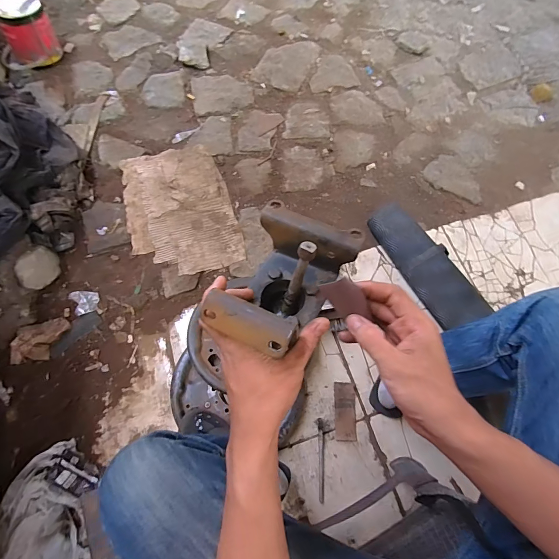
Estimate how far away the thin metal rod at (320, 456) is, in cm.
76.6
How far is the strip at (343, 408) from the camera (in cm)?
81.0
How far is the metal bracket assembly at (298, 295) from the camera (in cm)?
34.4
